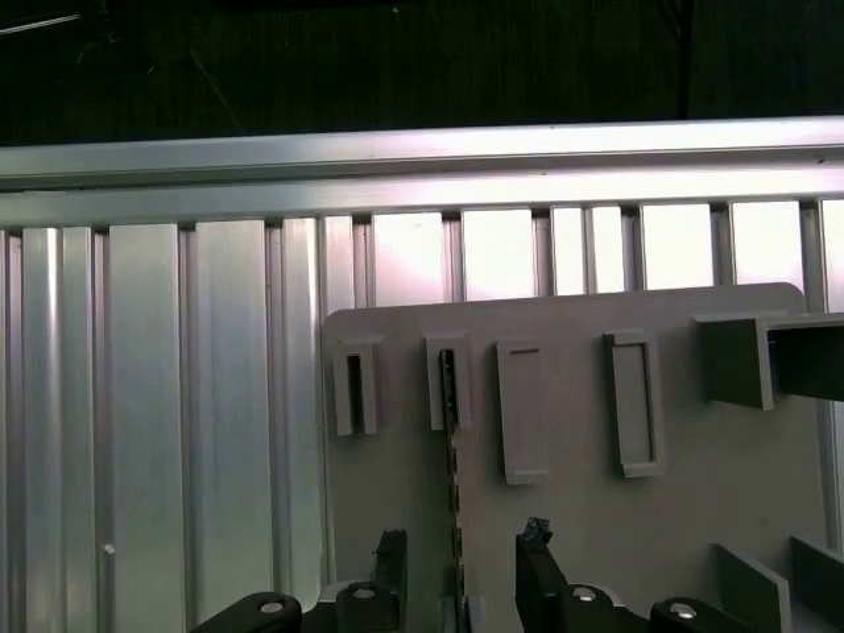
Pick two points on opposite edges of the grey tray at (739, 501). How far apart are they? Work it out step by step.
Actual size ≈ 20.8 cm
Edges: (329, 477), (816, 446)
Apparent size = √((816 - 329)² + (477 - 446)²) = 488 px
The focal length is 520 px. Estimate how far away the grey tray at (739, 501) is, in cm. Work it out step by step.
Distance from the camera = focal length × actual size / apparent size = 520 × 20.8 / 488 = 22.2 cm
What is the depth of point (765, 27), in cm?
103.1
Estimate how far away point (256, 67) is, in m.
1.018
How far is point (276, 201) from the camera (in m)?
0.231
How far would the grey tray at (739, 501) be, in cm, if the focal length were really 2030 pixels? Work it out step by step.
Distance from the camera = focal length × actual size / apparent size = 2030 × 20.8 / 488 = 86.5 cm
